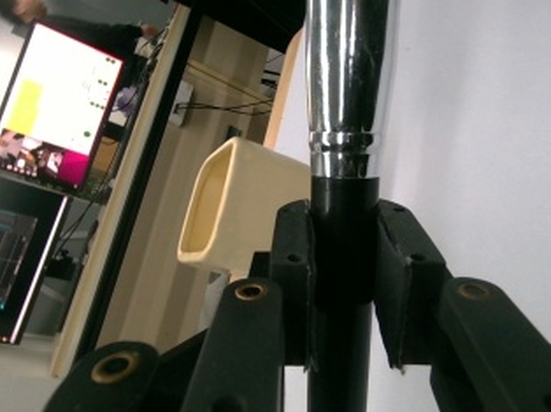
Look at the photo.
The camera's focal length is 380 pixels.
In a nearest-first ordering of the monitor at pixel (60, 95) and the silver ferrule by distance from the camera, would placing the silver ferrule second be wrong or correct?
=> Wrong
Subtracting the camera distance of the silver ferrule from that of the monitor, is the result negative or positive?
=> Positive
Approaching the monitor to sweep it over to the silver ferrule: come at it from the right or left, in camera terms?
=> Left
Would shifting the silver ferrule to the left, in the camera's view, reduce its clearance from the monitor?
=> Yes
